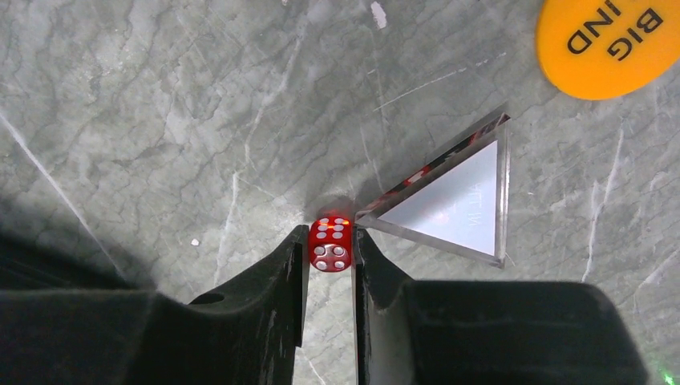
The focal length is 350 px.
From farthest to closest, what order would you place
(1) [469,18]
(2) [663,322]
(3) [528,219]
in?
(2) [663,322]
(3) [528,219]
(1) [469,18]

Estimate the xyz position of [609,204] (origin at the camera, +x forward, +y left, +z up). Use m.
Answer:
(0.145, -0.111, -0.006)

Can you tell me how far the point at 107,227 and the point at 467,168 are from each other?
16.6 cm

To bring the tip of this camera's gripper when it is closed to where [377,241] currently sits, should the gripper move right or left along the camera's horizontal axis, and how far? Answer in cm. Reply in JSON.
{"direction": "right", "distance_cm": 2.0}

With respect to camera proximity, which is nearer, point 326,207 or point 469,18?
point 469,18

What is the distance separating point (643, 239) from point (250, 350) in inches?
6.87

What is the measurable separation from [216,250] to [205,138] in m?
0.059

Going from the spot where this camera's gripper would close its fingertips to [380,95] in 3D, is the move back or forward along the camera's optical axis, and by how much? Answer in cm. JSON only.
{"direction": "back", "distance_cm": 2.2}

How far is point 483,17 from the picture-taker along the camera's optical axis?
0.368 feet

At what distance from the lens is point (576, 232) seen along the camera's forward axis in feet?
0.500

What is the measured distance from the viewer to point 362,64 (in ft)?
0.400

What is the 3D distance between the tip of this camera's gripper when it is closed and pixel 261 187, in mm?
37

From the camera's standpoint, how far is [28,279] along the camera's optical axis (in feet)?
0.502

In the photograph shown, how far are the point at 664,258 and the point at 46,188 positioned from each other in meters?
0.283

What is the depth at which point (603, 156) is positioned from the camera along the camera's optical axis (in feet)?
0.439

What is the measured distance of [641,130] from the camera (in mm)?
128

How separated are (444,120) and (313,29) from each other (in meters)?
0.057

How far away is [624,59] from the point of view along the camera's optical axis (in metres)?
0.113

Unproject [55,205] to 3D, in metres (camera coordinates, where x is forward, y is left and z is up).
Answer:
(0.161, 0.136, -0.007)

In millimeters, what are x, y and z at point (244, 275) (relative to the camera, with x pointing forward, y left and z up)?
(92, 27, -22)

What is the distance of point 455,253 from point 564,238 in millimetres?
50

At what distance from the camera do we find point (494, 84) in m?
0.123

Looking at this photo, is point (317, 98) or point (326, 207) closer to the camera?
point (317, 98)

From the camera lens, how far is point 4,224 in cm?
16.8

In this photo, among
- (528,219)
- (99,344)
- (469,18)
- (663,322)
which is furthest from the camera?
(663,322)

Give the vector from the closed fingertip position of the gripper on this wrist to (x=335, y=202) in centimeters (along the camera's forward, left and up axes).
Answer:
(0.2, -0.1, 1.4)
